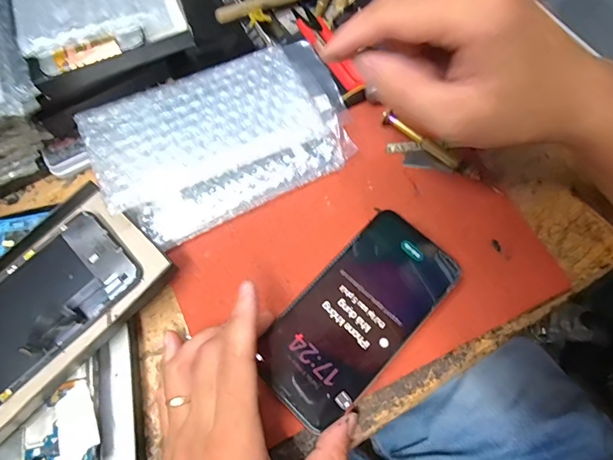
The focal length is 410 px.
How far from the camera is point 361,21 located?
0.195m

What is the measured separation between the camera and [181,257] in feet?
0.986

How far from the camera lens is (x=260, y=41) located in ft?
1.143

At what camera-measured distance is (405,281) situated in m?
0.284

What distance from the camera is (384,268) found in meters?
0.286

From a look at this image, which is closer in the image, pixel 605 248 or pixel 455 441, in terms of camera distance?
pixel 605 248

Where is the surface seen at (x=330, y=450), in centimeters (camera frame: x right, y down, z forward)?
(1.4, 12.6, 23.7)

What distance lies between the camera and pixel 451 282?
286 millimetres

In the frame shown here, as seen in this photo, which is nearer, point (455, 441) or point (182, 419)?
point (182, 419)

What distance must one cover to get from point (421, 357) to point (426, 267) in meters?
0.060

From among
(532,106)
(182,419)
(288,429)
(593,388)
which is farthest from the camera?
(593,388)

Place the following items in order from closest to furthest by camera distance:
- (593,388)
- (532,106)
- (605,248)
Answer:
(532,106) < (605,248) < (593,388)

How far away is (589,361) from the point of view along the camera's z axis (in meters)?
0.750

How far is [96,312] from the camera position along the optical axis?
0.886 ft

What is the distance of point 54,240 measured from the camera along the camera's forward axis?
288 mm

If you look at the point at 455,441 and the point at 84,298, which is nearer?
the point at 84,298

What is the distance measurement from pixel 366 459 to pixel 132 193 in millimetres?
375

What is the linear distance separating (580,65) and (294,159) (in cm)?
18.2

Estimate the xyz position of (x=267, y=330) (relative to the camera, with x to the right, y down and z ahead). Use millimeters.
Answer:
(-26, 66, 273)

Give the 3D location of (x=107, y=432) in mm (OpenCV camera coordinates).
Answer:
(-126, 128, 262)

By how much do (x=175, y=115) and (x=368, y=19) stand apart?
16.9 cm

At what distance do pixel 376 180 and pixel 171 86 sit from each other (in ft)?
0.561

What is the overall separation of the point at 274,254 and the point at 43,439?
181 mm
